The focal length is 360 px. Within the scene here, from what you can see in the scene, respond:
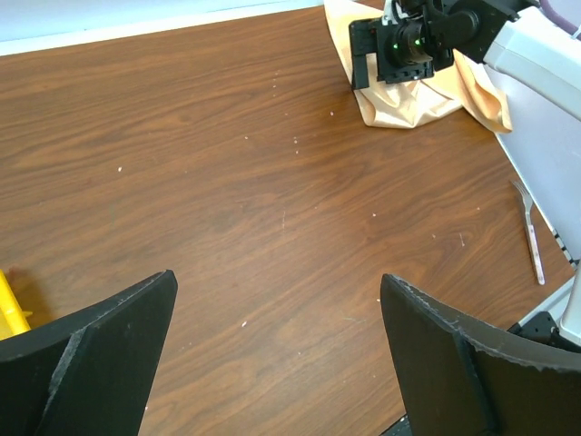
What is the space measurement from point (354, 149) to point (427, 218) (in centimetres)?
17.9

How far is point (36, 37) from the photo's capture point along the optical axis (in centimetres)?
49.9

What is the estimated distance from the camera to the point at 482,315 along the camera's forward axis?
612 mm

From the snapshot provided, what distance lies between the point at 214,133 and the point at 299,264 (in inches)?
9.45

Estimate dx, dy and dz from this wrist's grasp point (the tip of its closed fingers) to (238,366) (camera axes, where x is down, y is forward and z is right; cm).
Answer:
(16.8, 31.7, -6.9)

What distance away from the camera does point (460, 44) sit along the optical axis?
1.335ft

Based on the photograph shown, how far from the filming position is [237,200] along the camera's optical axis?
1.731 ft

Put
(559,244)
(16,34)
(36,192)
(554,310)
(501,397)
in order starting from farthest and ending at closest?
(559,244), (554,310), (16,34), (36,192), (501,397)

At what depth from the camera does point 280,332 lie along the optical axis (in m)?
0.494

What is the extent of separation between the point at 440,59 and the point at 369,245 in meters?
0.287

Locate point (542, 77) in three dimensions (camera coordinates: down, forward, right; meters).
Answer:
(-0.152, 0.372, 0.262)

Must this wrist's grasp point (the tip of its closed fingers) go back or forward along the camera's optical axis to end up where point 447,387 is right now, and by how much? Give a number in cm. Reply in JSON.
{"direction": "back", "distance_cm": 6.4}

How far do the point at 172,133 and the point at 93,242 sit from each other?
0.625 ft

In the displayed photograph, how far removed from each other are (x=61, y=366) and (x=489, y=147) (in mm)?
823

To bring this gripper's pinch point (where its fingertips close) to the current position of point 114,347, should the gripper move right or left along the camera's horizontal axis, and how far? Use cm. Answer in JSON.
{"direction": "left", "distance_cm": 4.2}

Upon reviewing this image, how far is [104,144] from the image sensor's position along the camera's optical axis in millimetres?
488

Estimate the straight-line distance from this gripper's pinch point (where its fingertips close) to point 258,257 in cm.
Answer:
37.0

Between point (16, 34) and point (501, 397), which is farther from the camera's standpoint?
point (16, 34)

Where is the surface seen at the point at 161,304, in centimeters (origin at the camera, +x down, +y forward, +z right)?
(3.1, 13.0, -5.0)

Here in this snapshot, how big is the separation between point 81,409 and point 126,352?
0.022m

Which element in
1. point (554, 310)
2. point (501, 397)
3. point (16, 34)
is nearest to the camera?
point (501, 397)

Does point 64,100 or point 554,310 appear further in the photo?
point 554,310

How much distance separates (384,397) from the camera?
0.516 metres

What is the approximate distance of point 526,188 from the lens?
0.733 metres

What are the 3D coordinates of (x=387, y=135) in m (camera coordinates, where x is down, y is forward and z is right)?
(-0.157, 0.653, 0.168)

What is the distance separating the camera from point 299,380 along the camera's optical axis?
485 millimetres
